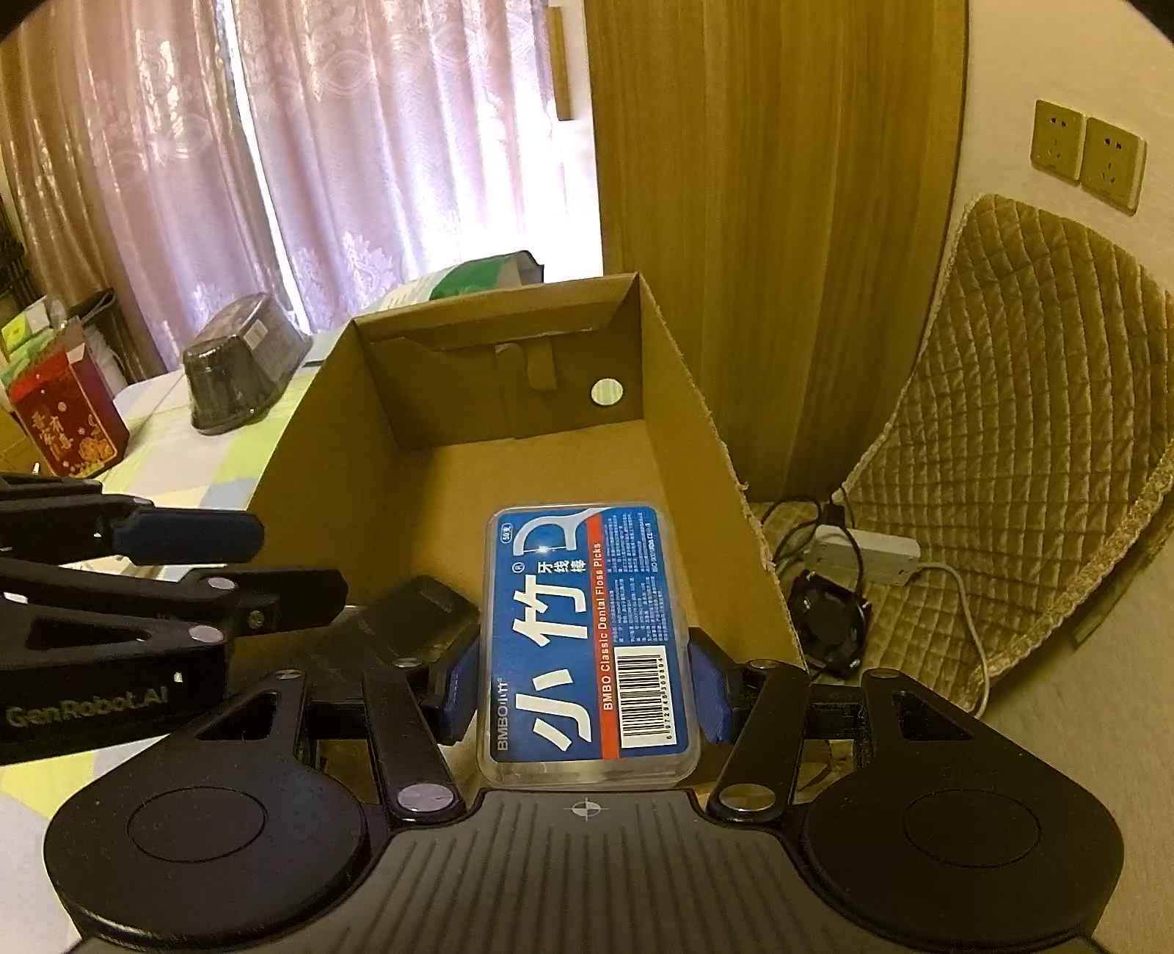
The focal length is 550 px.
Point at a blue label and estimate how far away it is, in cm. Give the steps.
Pixel: (585, 634)
Edge pixels: (489, 637), (675, 628)
Apparent size = sqrt((675 - 489)^2 + (637 - 628)^2) = 186 px
Actual size: about 4.4 cm
Distance = focal length * actual size / apparent size = 550 * 4.4 / 186 = 13.0 cm
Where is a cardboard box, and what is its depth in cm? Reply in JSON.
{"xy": [450, 412], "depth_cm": 41.5}
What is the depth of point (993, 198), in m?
0.437
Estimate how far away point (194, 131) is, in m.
0.930
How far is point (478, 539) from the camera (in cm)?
36.9
